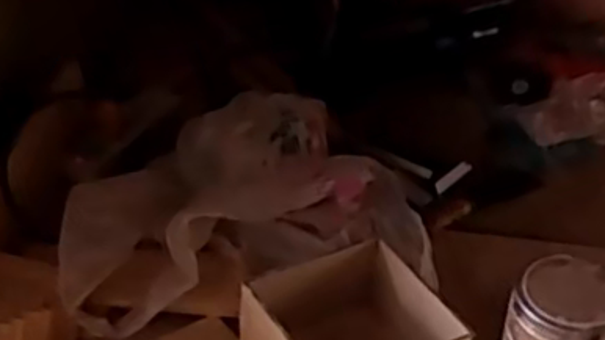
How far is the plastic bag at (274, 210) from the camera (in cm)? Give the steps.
Edge pixels: (58, 287), (427, 231)
Physical size ~ 35.3 cm
Size in the image = sqrt((427 - 58)**2 + (287 - 231)**2) = 373 px
Focal length ~ 910 px
Distance from the camera = focal length * physical size / size in the image = 910 * 35.3 / 373 = 86.1 cm
